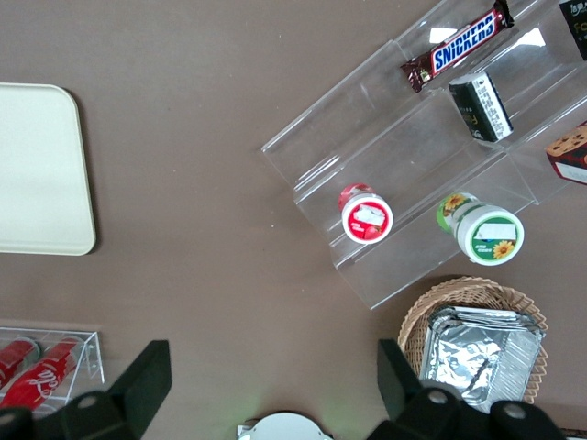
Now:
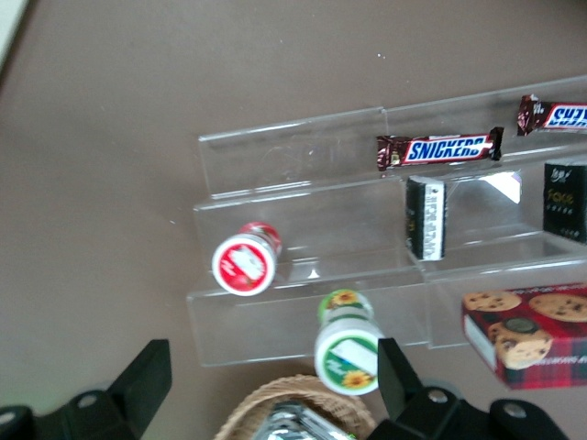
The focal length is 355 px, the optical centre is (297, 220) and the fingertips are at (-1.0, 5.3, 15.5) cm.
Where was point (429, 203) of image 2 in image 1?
[481, 94]
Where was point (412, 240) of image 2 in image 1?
[479, 131]
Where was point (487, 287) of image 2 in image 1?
[561, 132]
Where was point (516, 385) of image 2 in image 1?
out of view
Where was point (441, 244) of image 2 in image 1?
[506, 120]
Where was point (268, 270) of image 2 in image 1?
[387, 212]
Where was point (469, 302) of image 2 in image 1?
[554, 150]
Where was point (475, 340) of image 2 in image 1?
[575, 176]
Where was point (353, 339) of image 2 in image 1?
[486, 222]
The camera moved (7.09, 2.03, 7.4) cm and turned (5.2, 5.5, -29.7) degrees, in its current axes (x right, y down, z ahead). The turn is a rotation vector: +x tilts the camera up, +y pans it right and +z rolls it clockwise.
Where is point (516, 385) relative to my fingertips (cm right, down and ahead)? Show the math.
Same point in image 1: out of view, so can't triangulate
Depth ≈ 25.2 cm
Right of the camera ≈ 15.8 cm
Down from the camera ≈ 11.9 cm
From the fingertips = (right, down, depth) − fingertips = (15.8, 11.9, 25.2) − (-1.0, 5.3, 15.5) = (16.8, 6.6, 9.7) cm
Between the fingers? no
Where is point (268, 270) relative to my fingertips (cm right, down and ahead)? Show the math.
Same point in image 1: (387, 212)
Lens distortion: small
With the camera's turn undone = (387, 212) rotated by (-5.2, -5.5, 29.7) degrees = (338, 279)
Parallax in x = 338 − 268 = 70 px
Pixels from centre = 338 − 297 = 41 px
Depth = (focal length × move right − pixels from centre × move ahead) ÷ parallax = (355 × 7.09 − 41 × 7.4) ÷ 70 = (2516.95 − 303.4) ÷ 70 = 2213.55 ÷ 70 = 31.6 cm
Right of the camera = (x − centre x) × depth ÷ focal length = (268 − 297) × 31.6 ÷ 355 = -2.6 cm
Down from the camera = (y − centre y) × depth ÷ focal length = (270 − 220) × 31.6 ÷ 355 = 4.5 cm
From the fingertips = (right, down, depth) − fingertips = (-2.6, 4.5, 31.6) − (-1.0, 5.3, 15.5) = (-1.6, -0.8, 16.1) cm
Between the fingers? no
